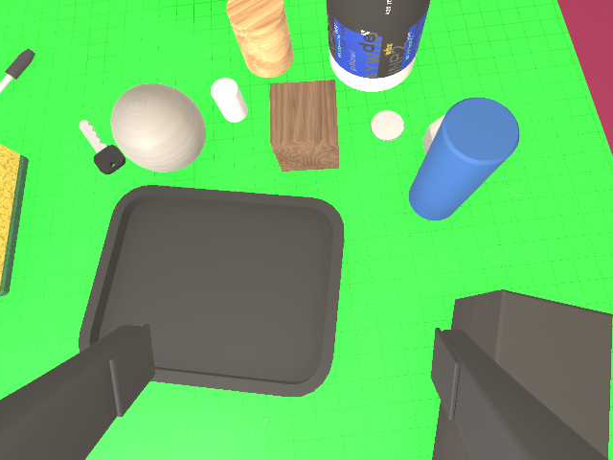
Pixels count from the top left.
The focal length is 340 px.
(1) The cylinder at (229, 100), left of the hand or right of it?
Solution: left
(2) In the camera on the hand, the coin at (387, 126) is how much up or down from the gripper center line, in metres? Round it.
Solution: 0.07 m up
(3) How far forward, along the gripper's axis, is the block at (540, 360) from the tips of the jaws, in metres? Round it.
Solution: 0.04 m
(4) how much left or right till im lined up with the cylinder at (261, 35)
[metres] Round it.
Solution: 0.04 m to the left
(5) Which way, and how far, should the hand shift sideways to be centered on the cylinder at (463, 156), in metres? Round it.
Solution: 0.07 m to the right
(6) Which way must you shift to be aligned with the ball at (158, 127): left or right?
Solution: left
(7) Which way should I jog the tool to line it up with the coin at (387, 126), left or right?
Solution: right
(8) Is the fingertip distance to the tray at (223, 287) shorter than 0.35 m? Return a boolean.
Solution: true
